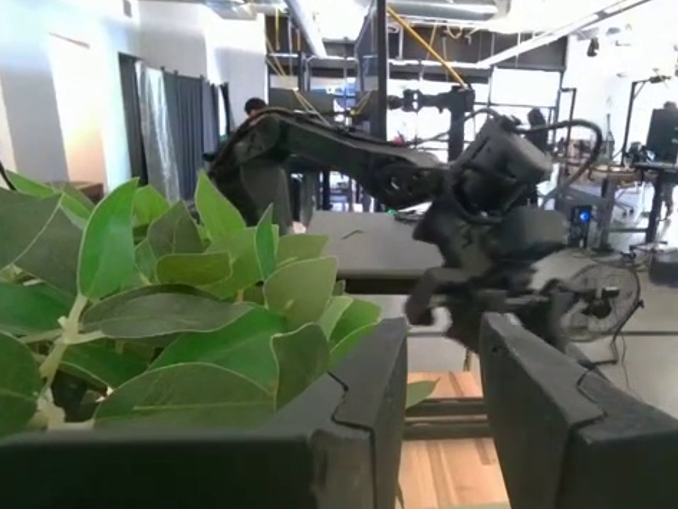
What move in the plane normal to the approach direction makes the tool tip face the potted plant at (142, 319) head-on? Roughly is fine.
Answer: Left: 72 mm / up: 3 mm
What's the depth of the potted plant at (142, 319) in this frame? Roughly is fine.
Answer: Roughly 109 mm
